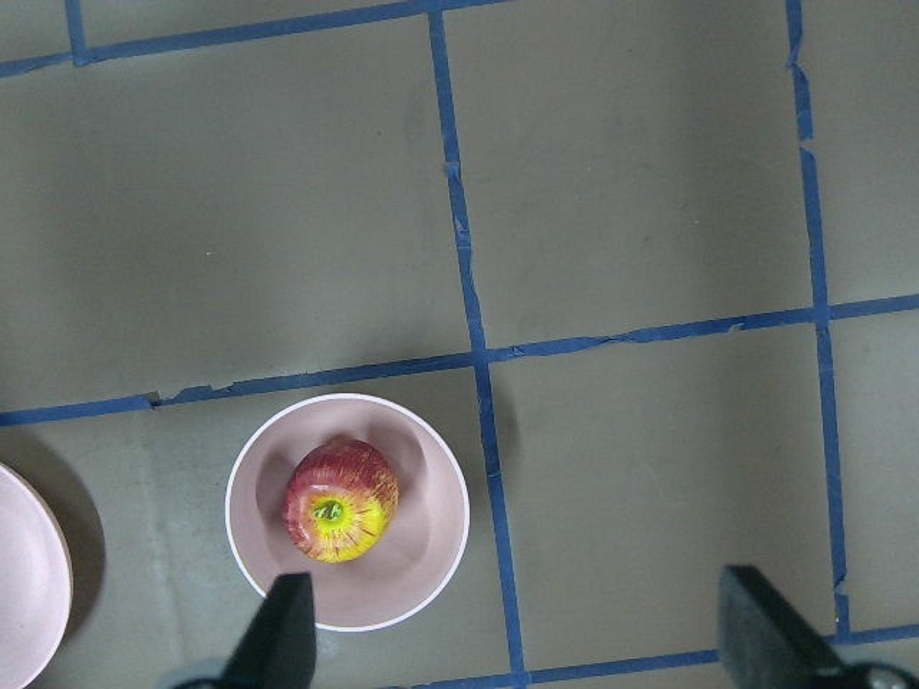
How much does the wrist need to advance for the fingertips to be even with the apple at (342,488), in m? 0.241 m
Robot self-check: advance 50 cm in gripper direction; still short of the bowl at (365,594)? nope
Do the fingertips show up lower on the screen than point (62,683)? nope
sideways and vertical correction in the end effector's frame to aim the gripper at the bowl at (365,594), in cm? 7.8 cm left and 13.5 cm down
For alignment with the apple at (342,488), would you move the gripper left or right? left
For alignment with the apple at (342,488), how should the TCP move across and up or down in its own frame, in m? 0.086 m left and 0.052 m down
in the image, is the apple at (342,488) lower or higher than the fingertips higher
